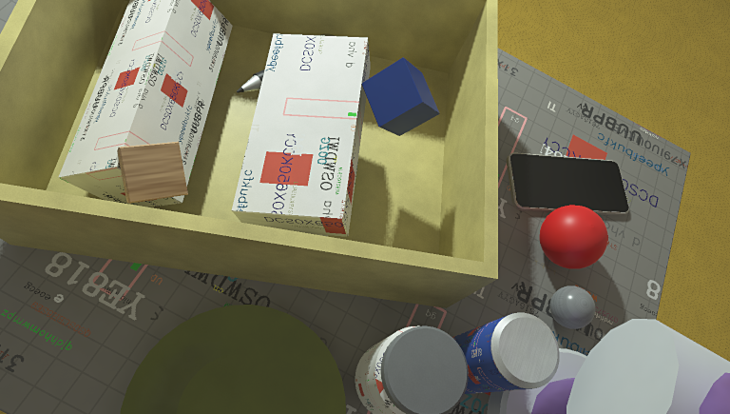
How much distance separates the camera from the box at pixel (150, 88) (millimeters)?
=> 406
what is distance of the cube at pixel (400, 98) to the camera
I need it in millimeters.
=> 406
Compute the depth of pixel (234, 314) in camera coordinates. I need it in millimeters.
=> 421
